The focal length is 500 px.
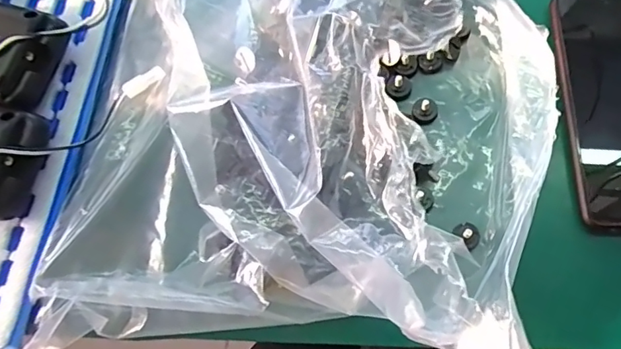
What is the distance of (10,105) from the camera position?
0.338 m

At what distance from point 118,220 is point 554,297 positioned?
25.3cm

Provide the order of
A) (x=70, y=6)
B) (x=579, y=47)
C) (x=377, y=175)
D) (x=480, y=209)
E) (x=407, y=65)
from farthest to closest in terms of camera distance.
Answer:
1. (x=579, y=47)
2. (x=70, y=6)
3. (x=407, y=65)
4. (x=480, y=209)
5. (x=377, y=175)

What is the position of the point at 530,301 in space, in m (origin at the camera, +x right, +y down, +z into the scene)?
(0.118, 0.068, 0.258)

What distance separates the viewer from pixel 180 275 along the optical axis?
0.308 m

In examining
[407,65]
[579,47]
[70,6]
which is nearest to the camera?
[407,65]

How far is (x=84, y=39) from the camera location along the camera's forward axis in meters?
0.361

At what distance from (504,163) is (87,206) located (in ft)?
0.818

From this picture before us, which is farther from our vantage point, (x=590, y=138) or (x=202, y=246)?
(x=590, y=138)

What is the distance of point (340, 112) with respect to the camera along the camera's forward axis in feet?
0.747

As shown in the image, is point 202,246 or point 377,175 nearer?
point 377,175

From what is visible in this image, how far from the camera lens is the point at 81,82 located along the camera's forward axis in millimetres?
358

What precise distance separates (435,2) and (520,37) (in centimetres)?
8.7

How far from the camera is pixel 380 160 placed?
221 mm

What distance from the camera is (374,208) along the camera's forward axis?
22.3 cm

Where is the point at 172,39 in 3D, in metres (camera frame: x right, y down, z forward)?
(-0.083, -0.084, 0.323)

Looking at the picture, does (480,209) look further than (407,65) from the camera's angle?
No

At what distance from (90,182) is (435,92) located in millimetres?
218

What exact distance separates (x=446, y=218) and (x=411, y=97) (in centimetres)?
8.3

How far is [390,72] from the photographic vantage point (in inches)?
12.87

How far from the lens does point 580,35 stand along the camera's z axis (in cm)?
67.7

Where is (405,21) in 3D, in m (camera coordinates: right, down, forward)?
(0.049, -0.078, 0.247)
